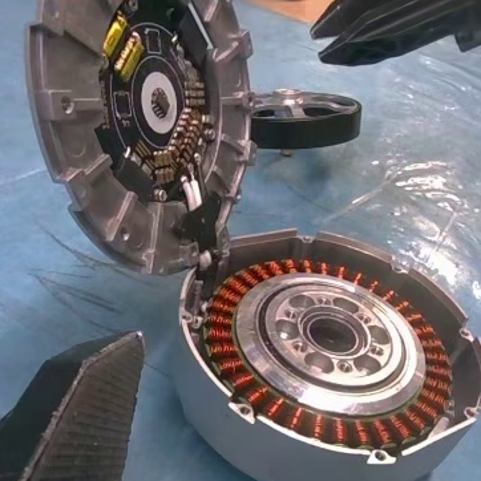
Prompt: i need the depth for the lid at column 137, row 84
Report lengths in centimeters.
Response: 12.7

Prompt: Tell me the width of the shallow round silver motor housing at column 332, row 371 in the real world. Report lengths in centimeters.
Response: 8.3

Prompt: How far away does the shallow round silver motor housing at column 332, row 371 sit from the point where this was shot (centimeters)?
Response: 14.0

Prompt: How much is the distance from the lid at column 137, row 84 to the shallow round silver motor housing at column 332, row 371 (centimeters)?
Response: 8.7

